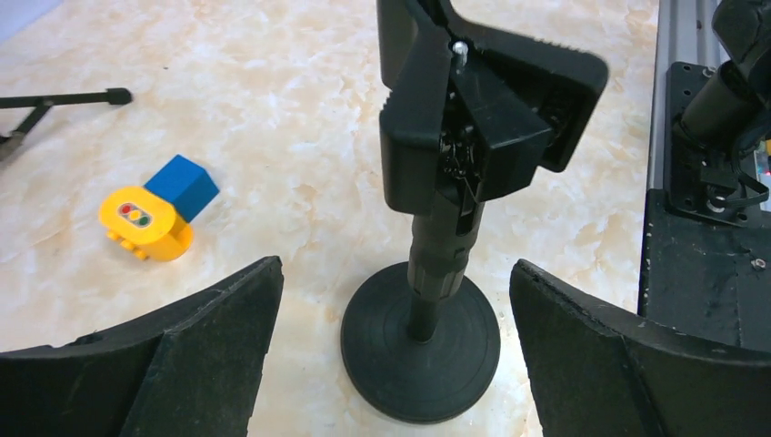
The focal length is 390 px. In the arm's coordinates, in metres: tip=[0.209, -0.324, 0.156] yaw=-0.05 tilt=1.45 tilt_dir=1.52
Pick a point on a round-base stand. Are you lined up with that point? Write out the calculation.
Round-base stand: pixel (421, 381)
Where the gripper would land, going straight down: (391, 269)
Offset right in the image ≈ 0.015 m
Offset up in the image ≈ -0.015 m
Image right, in the arm's axes = (cos(yaw), sin(yaw)) = (cos(-0.05), sin(-0.05)) = (0.999, -0.050)
Image up, in the arm's axes = (-sin(yaw), cos(yaw)) = (0.050, 0.999)
Move = offset right × image right + offset up × image up = 0.015 × (0.999, -0.050) + (-0.015) × (0.050, 0.999) = (0.014, -0.016) m
New position = tip + move = (0.209, -0.324) + (0.014, -0.016) = (0.223, -0.340) m
Distance to move = √(0.014² + (-0.016)²) = 0.021 m
Lined up (within 0.02 m)? 0.021 ≥ 0.02, so no
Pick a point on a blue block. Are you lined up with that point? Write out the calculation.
Blue block: pixel (180, 184)
Where the gripper would land, going straight down: (391, 269)
Offset right in the image ≈ -0.168 m
Offset up in the image ≈ 0.126 m
Image right, in the arm's axes = (cos(yaw), sin(yaw)) = (cos(-0.05), sin(-0.05)) = (0.999, -0.050)
Image up, in the arm's axes = (-sin(yaw), cos(yaw)) = (0.050, 0.999)
Move = offset right × image right + offset up × image up = -0.168 × (0.999, -0.050) + 0.126 × (0.050, 0.999) = (-0.162, 0.134) m
New position = tip + move = (0.209, -0.324) + (-0.162, 0.134) = (0.047, -0.190) m
Distance to move = √((-0.162)² + 0.134²) = 0.210 m
Lined up (within 0.02 m)? 0.210 ≥ 0.02, so no
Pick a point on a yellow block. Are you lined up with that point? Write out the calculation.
Yellow block: pixel (140, 218)
Where the gripper would land, going straight down: (391, 269)
Offset right in the image ≈ -0.191 m
Offset up in the image ≈ 0.095 m
Image right, in the arm's axes = (cos(yaw), sin(yaw)) = (cos(-0.05), sin(-0.05)) = (0.999, -0.050)
Image up, in the arm's axes = (-sin(yaw), cos(yaw)) = (0.050, 0.999)
Move = offset right × image right + offset up × image up = -0.191 × (0.999, -0.050) + 0.095 × (0.050, 0.999) = (-0.186, 0.104) m
New position = tip + move = (0.209, -0.324) + (-0.186, 0.104) = (0.023, -0.220) m
Distance to move = √((-0.186)² + 0.104²) = 0.213 m
Lined up (within 0.02 m)? 0.213 ≥ 0.02, so no
